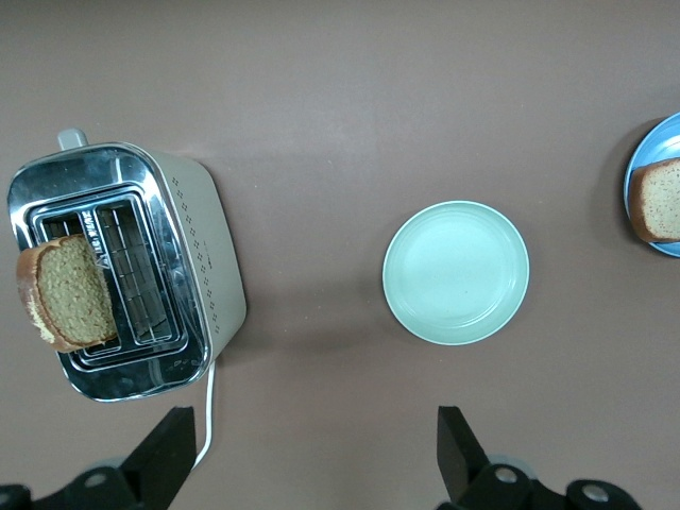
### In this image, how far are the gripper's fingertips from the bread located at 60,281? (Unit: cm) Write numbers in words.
thirty-two centimetres

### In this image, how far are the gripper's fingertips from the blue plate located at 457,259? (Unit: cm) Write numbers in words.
forty-four centimetres

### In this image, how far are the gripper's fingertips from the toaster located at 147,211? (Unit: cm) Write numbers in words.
thirty centimetres

